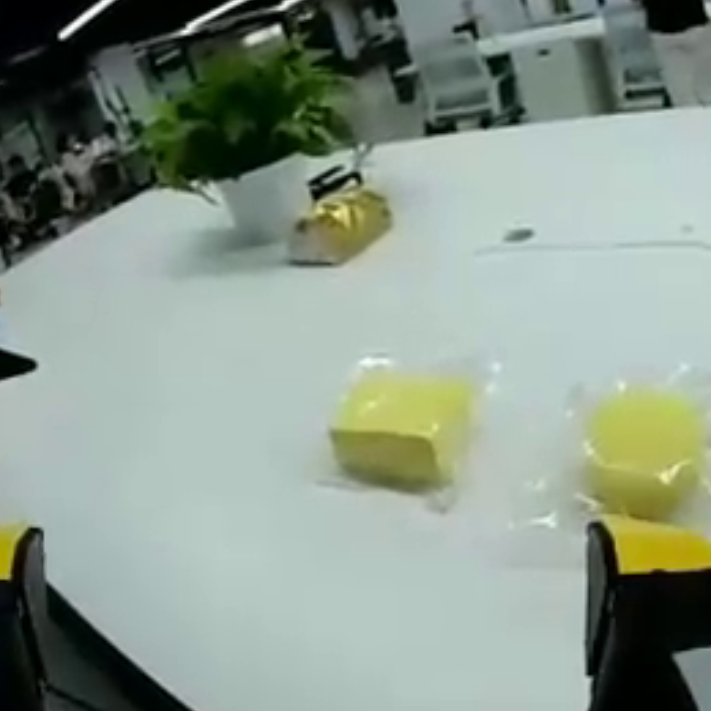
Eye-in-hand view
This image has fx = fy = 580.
Q: Which has the lower depth value, the round block seen at (641, 447) or the square block seen at (400, 430)? Tell me briefly.
A: The round block is closer to the camera.
Q: Could a parallel gripper set to 2 in close around the square block seen at (400, 430)? Yes or no?
A: no
